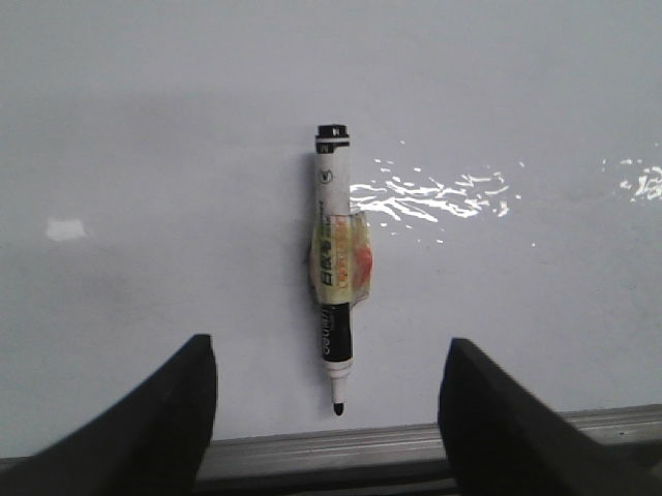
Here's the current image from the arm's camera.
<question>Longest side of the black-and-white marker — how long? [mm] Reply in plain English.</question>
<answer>I'd guess 136 mm.</answer>
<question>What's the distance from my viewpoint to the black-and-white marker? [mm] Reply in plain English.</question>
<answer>Looks like 228 mm.</answer>
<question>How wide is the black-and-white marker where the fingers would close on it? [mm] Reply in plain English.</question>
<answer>14 mm, roughly.</answer>
